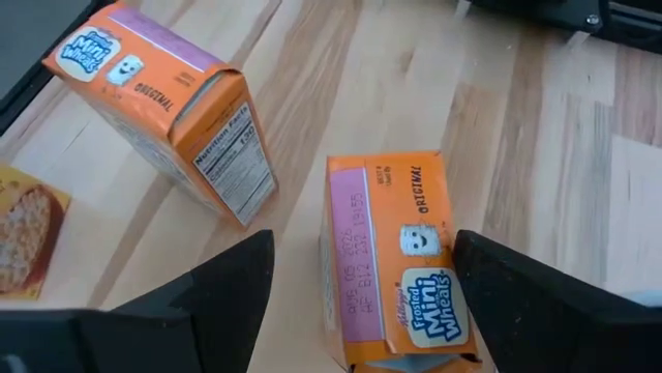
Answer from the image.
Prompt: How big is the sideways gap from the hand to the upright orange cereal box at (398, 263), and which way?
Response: 10 mm right or so.

